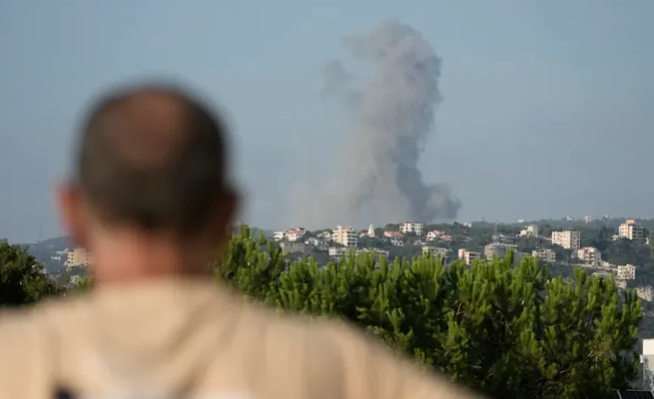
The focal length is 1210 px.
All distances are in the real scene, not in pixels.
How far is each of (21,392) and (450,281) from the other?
41.7 m

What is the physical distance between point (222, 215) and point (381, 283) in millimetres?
38337

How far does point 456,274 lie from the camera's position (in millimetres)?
42844

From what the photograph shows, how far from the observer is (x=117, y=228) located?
161cm

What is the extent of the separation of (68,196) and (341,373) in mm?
449

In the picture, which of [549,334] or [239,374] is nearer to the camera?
[239,374]

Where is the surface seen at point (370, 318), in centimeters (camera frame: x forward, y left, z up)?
(3891, -140, -383)

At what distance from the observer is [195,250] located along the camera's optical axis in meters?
1.62

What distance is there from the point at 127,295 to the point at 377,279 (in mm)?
38838

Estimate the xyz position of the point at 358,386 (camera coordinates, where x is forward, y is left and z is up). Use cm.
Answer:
(157, -4, -24)

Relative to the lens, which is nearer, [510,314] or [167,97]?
[167,97]

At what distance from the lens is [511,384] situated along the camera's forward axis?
137 feet

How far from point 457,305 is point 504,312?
1870 millimetres

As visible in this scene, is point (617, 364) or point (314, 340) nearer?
point (314, 340)

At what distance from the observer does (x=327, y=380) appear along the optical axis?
5.12 feet

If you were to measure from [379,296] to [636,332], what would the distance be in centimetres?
1029

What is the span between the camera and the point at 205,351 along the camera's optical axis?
5.05 feet

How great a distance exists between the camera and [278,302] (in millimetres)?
38625

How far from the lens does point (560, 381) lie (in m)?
42.1

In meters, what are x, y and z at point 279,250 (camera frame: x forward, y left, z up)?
(40.66, 1.61, -1.69)

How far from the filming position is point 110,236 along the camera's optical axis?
162 cm
